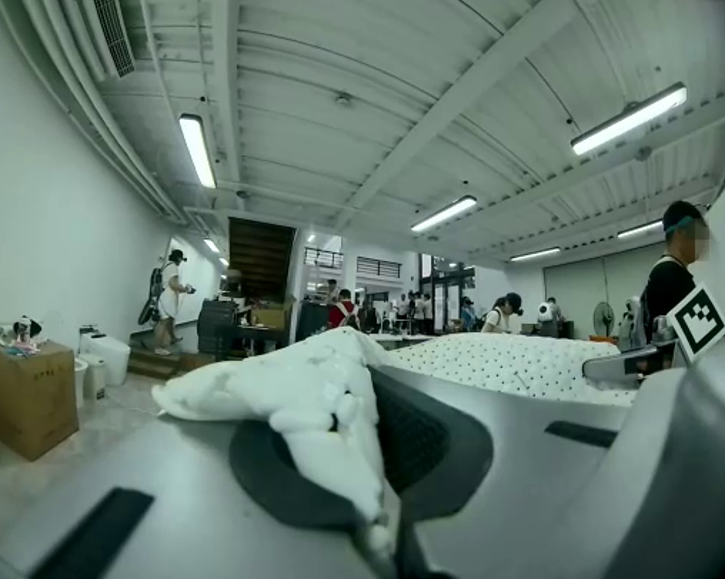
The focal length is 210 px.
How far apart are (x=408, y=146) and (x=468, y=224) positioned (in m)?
2.09

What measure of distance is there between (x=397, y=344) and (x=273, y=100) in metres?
3.84

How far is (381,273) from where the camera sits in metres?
4.40

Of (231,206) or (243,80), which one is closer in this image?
(243,80)

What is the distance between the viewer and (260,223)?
3.51 metres

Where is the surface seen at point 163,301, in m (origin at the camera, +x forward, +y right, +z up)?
(2.435, -2.878, -0.263)

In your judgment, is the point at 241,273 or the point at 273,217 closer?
the point at 273,217

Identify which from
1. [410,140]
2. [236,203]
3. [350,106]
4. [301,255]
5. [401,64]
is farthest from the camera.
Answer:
[301,255]

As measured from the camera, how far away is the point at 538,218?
117.03 inches

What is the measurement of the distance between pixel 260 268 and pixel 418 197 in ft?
11.07

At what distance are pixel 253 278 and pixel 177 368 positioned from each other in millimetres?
2403

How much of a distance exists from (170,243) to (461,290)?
6.36 metres

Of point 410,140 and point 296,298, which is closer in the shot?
point 410,140

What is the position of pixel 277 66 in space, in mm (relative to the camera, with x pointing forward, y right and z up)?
(967, -581, 1557)

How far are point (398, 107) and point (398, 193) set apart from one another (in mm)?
1372

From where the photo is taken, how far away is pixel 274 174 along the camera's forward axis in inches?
92.98

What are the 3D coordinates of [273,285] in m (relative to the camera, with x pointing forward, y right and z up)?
(4.514, -1.961, 0.052)

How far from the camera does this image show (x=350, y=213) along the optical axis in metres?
3.08

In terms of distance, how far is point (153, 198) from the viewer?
7.013 ft

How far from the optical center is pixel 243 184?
7.140 feet

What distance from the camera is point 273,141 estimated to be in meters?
1.77

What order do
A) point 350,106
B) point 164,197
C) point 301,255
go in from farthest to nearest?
1. point 301,255
2. point 164,197
3. point 350,106

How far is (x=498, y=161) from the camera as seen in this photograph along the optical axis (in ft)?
6.10
